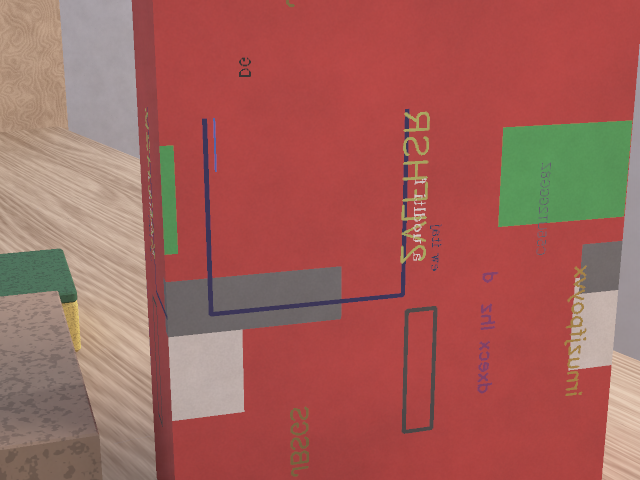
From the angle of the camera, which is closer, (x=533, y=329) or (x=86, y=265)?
(x=533, y=329)

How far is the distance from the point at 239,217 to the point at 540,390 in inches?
5.51

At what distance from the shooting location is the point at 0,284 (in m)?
0.553

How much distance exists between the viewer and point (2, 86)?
46.78 inches

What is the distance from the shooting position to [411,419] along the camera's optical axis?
1.232 feet

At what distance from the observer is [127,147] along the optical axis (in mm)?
4180

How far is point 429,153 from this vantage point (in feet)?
1.143

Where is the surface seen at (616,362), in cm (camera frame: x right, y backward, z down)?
(15.8, -53.8, 6.5)

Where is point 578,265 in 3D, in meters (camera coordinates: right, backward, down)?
(0.097, -0.378, 0.010)

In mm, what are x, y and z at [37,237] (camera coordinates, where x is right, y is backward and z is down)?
(-215, -768, -2)

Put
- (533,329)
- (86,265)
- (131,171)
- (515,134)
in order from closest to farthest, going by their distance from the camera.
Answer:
(515,134) → (533,329) → (86,265) → (131,171)

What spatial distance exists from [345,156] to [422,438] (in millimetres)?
114

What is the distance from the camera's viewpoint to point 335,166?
0.340 meters

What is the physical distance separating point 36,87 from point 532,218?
0.958 m

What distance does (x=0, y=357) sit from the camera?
421 millimetres

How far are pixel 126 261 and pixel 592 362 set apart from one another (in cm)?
40.1

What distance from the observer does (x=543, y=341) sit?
38.3cm

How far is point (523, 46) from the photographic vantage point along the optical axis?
0.347 metres

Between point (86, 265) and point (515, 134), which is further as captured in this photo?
point (86, 265)

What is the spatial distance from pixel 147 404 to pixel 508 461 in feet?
0.605

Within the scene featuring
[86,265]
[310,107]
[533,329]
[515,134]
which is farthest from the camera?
[86,265]

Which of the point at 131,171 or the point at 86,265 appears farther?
the point at 131,171

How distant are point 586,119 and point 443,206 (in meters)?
0.061
